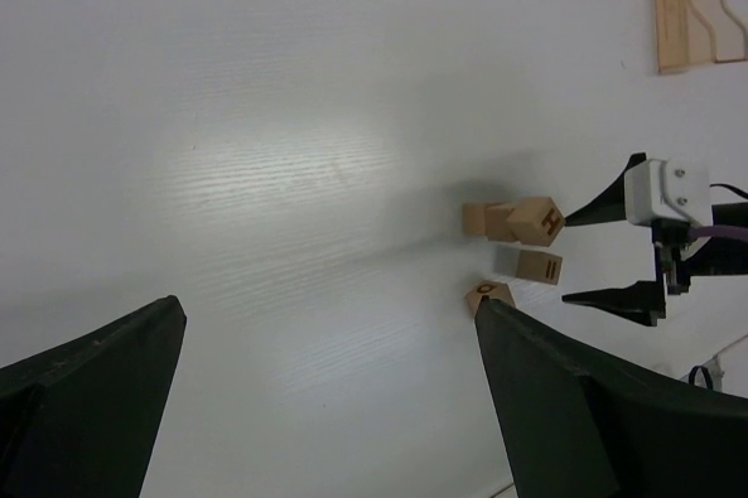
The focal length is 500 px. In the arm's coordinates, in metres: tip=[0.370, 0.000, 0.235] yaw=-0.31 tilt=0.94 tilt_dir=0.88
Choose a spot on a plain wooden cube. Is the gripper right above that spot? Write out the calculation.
Plain wooden cube: at (491, 289)
Spot straight below the gripper: (193, 270)
Offset right in the picture: about 0.274 m
Offset up in the picture: about -0.028 m
Picture right, in the arm's axes = (cos(yaw), sin(yaw)) = (cos(-0.31), sin(-0.31)) = (0.952, -0.305)
Picture up, in the arm's axes = (-sin(yaw), cos(yaw)) = (0.305, 0.952)
Move = offset right * picture right + offset up * picture up = 0.274 * (0.952, -0.305) + (-0.028) * (0.305, 0.952) = (0.252, -0.110) m
Goal = tip + move = (0.370, 0.000) + (0.252, -0.110) = (0.622, -0.110) m
Length of the move = sqrt(0.252^2 + (-0.110)^2) = 0.275 m
Lined up (within 0.02 m)? 0.275 >= 0.02, so no
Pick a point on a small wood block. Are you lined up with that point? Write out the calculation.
Small wood block: at (536, 222)
Spot straight below the gripper: (193, 270)
Offset right in the picture: about 0.252 m
Offset up in the picture: about 0.033 m
Picture right, in the arm's axes = (cos(yaw), sin(yaw)) = (cos(-0.31), sin(-0.31)) = (0.952, -0.305)
Picture up, in the arm's axes = (-sin(yaw), cos(yaw)) = (0.305, 0.952)
Move = offset right * picture right + offset up * picture up = 0.252 * (0.952, -0.305) + 0.033 * (0.305, 0.952) = (0.250, -0.045) m
Goal = tip + move = (0.370, 0.000) + (0.250, -0.045) = (0.620, -0.045) m
Length of the move = sqrt(0.250^2 + (-0.045)^2) = 0.254 m
Lined up (within 0.02 m)? 0.254 >= 0.02, so no
